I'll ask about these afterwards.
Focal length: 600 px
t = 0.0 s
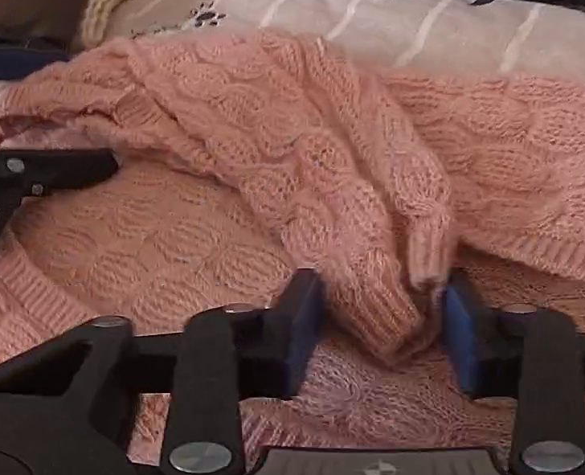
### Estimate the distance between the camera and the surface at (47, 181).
21.9 centimeters

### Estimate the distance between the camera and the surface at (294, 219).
18.2 centimeters

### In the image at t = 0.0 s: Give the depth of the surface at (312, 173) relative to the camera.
18.5 centimeters

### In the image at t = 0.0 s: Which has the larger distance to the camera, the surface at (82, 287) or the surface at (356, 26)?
the surface at (356, 26)

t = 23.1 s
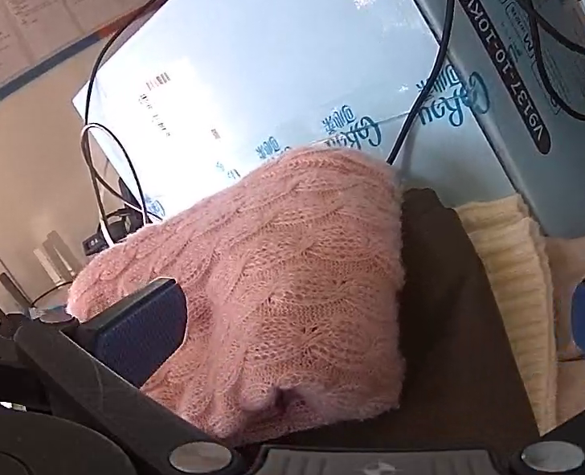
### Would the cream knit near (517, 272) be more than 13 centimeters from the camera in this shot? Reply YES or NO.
YES

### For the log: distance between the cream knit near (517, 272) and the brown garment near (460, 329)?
5.9 centimeters

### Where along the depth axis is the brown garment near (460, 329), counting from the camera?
24.9 centimeters

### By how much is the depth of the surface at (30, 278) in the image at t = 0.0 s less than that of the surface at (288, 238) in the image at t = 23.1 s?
7.1 centimeters

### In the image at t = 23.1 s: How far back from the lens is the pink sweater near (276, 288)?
23.7 centimeters

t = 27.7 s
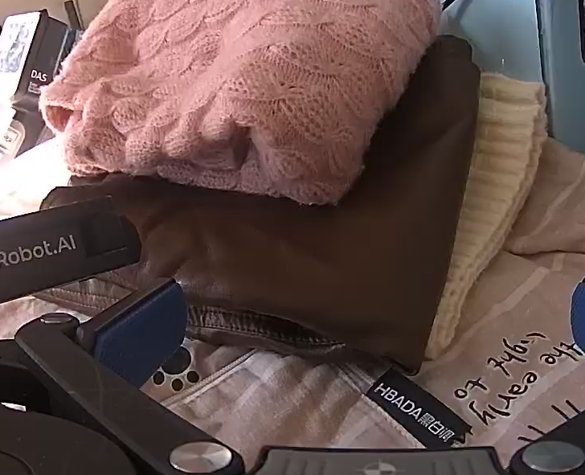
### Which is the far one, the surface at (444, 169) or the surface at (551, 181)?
the surface at (551, 181)

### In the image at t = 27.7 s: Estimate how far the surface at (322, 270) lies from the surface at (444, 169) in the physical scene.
7.2 centimeters

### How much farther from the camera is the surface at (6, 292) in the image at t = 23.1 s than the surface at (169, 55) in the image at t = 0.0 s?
131.0 centimeters

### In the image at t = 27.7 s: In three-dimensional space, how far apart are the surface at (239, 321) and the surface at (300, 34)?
12.2 centimeters

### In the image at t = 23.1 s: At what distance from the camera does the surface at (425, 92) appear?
29.8 centimeters

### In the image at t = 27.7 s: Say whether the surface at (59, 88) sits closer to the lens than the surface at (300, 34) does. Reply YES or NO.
NO

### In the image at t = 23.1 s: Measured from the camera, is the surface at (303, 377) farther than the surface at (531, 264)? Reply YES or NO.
NO

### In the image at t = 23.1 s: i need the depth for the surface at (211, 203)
31.1 centimeters

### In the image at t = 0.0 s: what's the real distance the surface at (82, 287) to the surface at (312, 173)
8.4 centimeters

